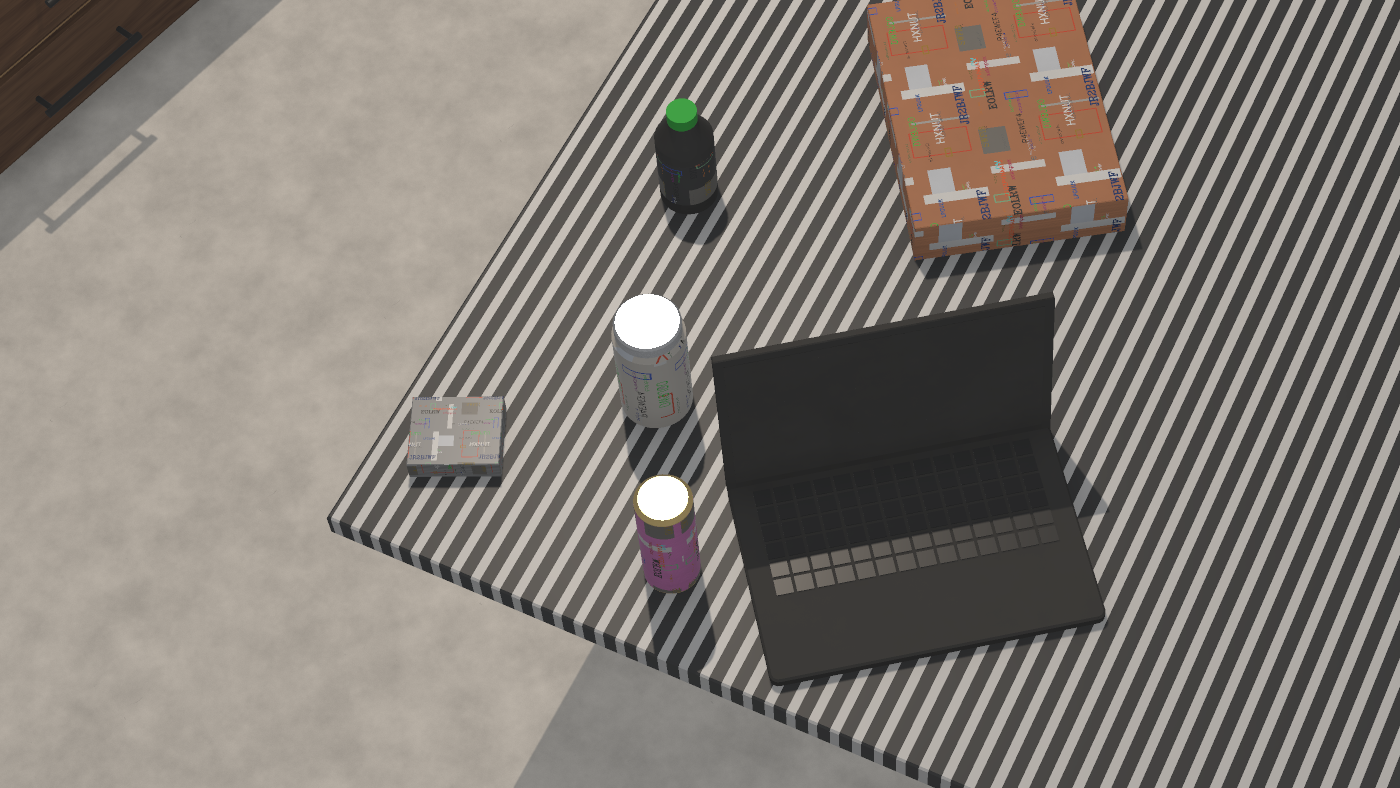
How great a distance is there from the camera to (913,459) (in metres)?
2.584

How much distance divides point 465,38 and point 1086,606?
150.8cm

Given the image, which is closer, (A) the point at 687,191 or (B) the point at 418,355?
(A) the point at 687,191

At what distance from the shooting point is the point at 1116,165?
2.697 metres

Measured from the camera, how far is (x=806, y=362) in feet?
8.051

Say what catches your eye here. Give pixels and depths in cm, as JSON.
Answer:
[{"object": "bottle", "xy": [686, 159], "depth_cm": 268.4}, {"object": "laptop", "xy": [902, 490], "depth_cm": 256.6}]

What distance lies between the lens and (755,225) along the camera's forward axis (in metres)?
2.750

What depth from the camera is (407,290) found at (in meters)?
3.469

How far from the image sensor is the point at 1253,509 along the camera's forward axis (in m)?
2.550

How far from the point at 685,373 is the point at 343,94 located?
1212 millimetres

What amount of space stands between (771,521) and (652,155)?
17.68 inches

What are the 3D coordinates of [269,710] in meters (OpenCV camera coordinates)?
(-0.492, 0.362, 3.172)

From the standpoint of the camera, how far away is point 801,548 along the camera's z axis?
8.334 ft

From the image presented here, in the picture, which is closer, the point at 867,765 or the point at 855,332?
the point at 855,332

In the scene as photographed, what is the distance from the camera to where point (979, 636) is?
8.150 ft

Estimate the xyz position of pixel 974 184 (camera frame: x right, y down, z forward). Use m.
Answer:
(0.267, -0.203, 2.694)

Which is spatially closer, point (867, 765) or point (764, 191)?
point (764, 191)

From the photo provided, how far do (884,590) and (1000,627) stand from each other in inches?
4.34
